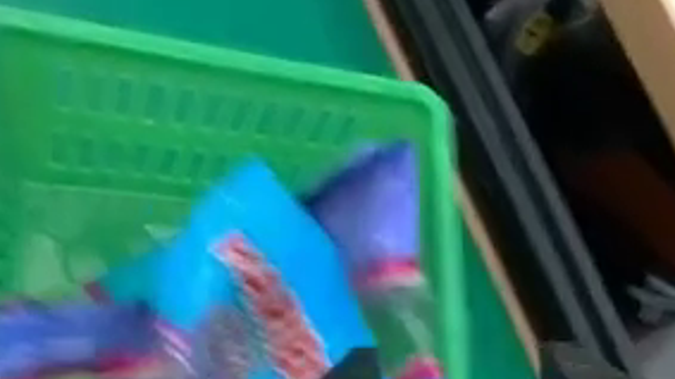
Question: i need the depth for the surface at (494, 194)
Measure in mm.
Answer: The camera is 256 millimeters from the surface at (494, 194).

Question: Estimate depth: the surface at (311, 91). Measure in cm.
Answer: Roughly 19.2 centimeters from the viewpoint.

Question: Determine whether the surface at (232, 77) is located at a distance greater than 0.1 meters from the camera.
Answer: yes

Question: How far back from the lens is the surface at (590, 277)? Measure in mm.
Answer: 246 millimeters.

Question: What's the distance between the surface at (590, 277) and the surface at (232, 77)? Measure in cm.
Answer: ~13.3 centimeters

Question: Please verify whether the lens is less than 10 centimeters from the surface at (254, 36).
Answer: no

